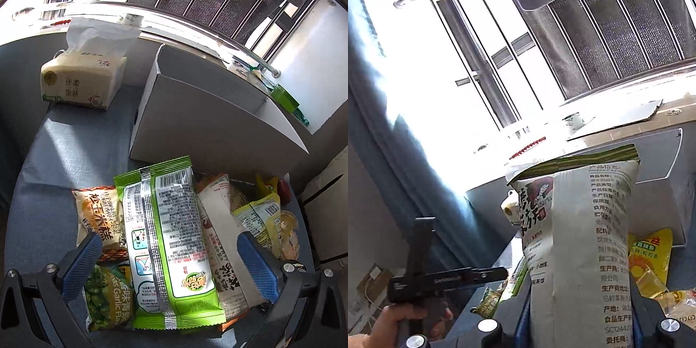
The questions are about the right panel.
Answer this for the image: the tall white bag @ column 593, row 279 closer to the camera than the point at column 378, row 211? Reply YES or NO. YES.
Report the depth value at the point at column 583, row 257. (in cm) 8.4 centimeters.
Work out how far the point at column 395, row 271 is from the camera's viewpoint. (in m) 0.967 meters.
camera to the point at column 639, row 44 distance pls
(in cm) 76.2 centimeters.
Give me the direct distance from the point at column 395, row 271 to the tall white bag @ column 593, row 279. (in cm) 114.7 centimeters.
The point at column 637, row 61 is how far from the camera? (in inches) 31.4 inches.
